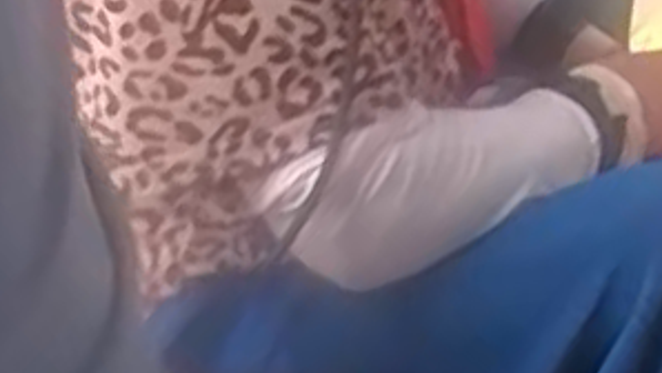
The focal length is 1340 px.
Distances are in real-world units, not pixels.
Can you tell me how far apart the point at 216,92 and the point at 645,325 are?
0.207 meters

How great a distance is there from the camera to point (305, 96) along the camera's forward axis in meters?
0.568

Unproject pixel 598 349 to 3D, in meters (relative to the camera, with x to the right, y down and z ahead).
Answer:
(0.118, 0.072, 0.581)

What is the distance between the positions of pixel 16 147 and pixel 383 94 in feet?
1.198

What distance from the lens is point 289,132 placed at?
570 millimetres

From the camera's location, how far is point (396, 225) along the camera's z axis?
589 mm

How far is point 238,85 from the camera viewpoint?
1.864 feet

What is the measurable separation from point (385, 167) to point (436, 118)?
3.8 cm

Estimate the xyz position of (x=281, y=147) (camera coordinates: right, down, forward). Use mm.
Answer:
(-21, -17, 574)

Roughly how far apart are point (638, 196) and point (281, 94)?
15.9 centimetres

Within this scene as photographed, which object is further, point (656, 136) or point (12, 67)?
point (656, 136)

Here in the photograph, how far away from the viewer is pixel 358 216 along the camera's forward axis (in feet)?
1.911

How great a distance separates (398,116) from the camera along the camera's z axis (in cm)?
58.4

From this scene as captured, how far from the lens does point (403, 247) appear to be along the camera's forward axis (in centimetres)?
59.6

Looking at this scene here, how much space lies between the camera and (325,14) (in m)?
0.572

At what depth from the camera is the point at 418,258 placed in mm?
604

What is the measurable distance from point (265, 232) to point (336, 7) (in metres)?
0.106

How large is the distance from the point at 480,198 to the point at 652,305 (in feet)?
0.315

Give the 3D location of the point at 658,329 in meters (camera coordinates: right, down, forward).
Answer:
(0.137, 0.060, 0.553)
